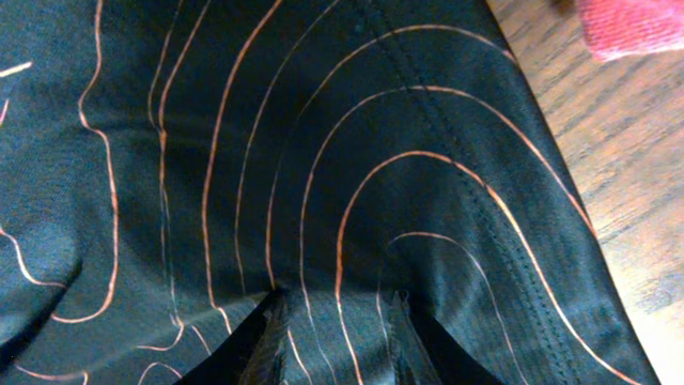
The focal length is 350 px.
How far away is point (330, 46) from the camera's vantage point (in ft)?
0.241

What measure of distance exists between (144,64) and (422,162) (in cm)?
6.7

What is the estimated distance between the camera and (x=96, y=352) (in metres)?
0.110

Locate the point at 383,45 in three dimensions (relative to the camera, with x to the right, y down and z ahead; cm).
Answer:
(0.9, -3.1, 7.3)

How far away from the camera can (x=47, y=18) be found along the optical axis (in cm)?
7.5

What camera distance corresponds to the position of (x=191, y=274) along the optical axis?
0.097m

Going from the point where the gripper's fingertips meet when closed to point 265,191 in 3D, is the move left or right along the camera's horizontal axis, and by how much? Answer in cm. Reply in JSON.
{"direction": "left", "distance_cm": 1.8}

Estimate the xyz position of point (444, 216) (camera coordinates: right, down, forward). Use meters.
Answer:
(0.026, 0.006, 0.084)

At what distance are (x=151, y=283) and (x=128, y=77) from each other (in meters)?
0.056

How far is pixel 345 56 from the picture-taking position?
0.074 metres

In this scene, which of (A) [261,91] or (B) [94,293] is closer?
(A) [261,91]

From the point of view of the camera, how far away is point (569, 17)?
0.067 metres

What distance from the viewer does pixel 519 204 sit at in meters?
0.081

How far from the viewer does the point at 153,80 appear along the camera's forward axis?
0.080 m

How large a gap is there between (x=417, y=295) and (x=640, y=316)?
6.0cm

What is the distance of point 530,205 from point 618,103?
0.090ft

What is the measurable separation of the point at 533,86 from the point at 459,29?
0.065ft

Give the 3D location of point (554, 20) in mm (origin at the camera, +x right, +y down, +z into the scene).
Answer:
(42, -33, 67)

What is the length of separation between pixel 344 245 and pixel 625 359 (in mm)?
81

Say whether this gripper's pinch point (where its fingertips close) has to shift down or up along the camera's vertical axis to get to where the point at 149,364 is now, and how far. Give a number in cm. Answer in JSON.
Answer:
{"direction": "down", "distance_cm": 2.1}

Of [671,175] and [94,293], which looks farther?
[94,293]

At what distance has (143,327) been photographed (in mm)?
105

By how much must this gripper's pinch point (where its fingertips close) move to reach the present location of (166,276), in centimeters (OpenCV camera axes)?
(-4.9, -1.1, 0.3)

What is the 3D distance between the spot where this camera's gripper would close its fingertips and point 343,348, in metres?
0.011
